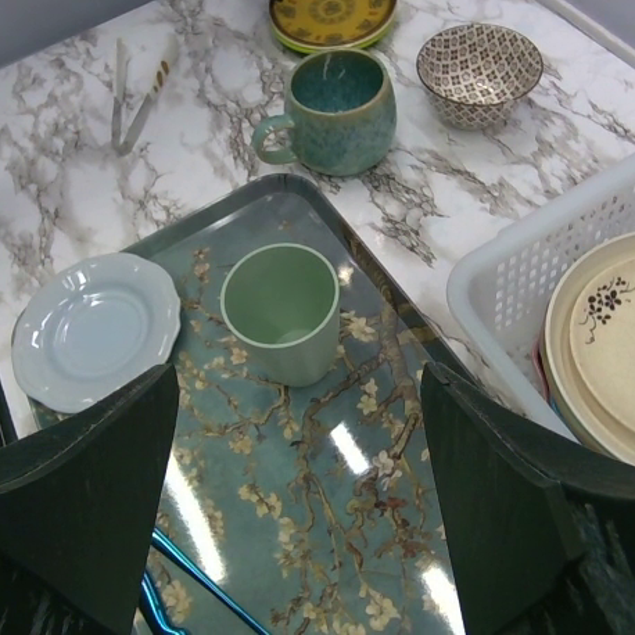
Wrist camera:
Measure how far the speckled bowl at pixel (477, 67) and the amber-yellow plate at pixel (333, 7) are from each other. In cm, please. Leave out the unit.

21.0

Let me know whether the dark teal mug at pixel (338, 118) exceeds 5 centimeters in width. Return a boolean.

true

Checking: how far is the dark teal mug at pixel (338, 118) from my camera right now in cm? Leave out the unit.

46.8

